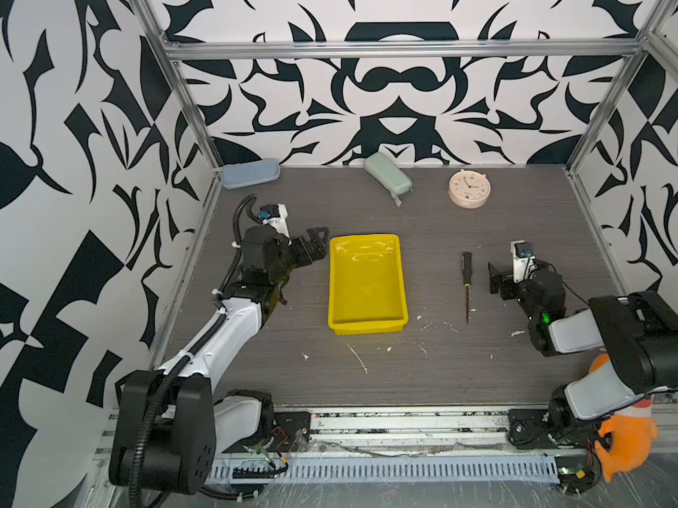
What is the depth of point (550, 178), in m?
1.234
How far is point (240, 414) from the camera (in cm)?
59.5
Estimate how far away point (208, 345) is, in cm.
49.4
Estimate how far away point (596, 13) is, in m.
0.897
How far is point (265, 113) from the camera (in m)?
1.121
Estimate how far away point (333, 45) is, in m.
0.970
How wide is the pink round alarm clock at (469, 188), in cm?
13.6
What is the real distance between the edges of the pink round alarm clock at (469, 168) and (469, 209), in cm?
13.6
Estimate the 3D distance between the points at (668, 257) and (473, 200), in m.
0.484
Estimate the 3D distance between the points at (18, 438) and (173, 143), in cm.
70.2
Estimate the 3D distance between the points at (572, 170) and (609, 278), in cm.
40.1
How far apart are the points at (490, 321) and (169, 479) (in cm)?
70.5
